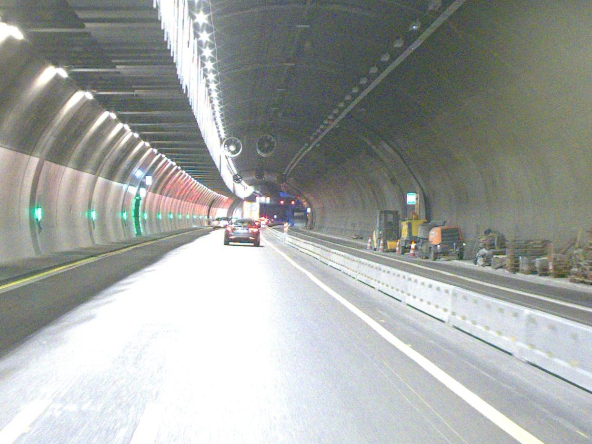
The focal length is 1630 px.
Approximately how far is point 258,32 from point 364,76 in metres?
15.0

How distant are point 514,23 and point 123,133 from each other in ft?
83.1

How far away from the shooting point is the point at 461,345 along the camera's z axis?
19.9m

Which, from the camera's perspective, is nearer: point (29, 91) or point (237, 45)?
point (29, 91)

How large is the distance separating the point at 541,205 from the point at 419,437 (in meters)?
48.7

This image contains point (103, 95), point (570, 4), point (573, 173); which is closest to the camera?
point (570, 4)

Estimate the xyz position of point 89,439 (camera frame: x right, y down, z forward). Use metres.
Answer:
(-1.38, 1.44, 10.85)

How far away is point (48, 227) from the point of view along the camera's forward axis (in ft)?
167

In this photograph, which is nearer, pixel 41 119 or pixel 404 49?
pixel 41 119

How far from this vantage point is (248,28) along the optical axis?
181 ft

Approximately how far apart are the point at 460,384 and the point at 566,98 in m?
33.1

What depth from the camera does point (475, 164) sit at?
2877 inches

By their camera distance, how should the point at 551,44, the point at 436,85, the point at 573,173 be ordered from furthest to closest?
the point at 436,85, the point at 573,173, the point at 551,44

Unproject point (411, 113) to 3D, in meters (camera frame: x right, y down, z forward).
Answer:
(5.43, -5.07, 76.82)

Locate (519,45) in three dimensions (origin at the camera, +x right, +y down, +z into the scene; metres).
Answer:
(6.25, -4.91, 45.85)

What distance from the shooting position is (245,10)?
51.3 m

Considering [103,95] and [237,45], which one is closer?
[103,95]

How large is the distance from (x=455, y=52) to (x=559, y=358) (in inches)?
1510

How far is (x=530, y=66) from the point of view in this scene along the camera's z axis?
155 feet

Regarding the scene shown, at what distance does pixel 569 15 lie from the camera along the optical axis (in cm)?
3909

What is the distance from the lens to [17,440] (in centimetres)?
1078

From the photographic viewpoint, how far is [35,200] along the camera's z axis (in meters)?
47.9

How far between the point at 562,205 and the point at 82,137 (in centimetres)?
1629
